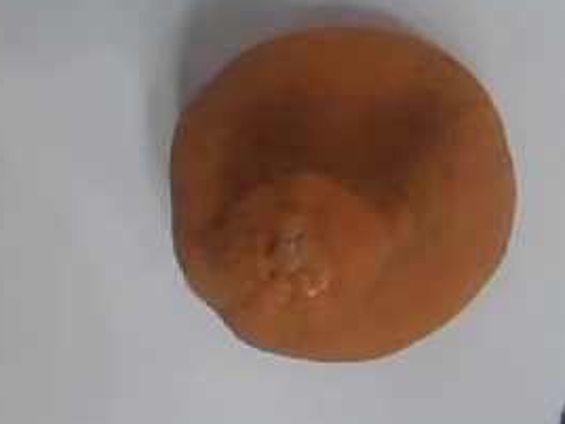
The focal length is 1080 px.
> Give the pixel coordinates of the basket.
not found
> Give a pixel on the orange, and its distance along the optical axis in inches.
[344, 195], 8.9 inches
